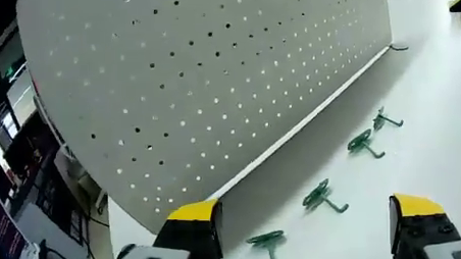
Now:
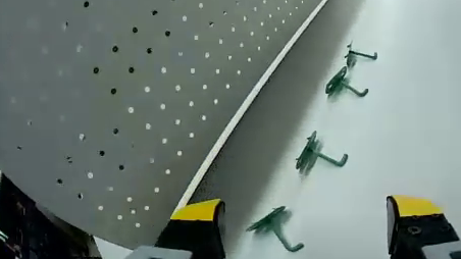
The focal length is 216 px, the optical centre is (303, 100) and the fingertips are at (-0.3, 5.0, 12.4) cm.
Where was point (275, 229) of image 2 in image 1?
[270, 248]
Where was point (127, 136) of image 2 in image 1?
[173, 141]
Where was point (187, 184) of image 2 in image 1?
[210, 193]
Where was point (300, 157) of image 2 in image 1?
[309, 196]
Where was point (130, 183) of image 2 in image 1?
[164, 176]
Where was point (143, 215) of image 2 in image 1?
[165, 205]
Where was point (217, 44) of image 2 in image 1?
[266, 88]
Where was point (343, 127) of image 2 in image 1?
[354, 182]
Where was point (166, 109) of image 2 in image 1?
[211, 131]
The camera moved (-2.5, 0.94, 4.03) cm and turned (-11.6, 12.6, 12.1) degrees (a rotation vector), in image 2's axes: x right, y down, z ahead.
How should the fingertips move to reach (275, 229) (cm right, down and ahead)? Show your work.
Match in image 1: (270, 248)
Lens distortion: too large to triangulate
Depth by eye ≈ 17.6 cm
Right of the camera ≈ -2.6 cm
Down from the camera ≈ 12.0 cm
From the fingertips = (right, down, depth) - fingertips = (-2.6, 12.0, 17.6) - (-0.3, 5.0, 12.4) = (-2.3, 7.0, 5.2) cm
Would the fingertips close on that exact spot? no
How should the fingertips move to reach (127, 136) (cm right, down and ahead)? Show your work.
Match in image 1: (173, 141)
Lens distortion: too large to triangulate
Depth by eye ≈ 14.8 cm
Right of the camera ≈ -16.2 cm
Down from the camera ≈ 3.2 cm
From the fingertips = (right, down, depth) - fingertips = (-16.2, 3.2, 14.8) - (-0.3, 5.0, 12.4) = (-15.9, -1.8, 2.4) cm
Would the fingertips close on that exact spot? no
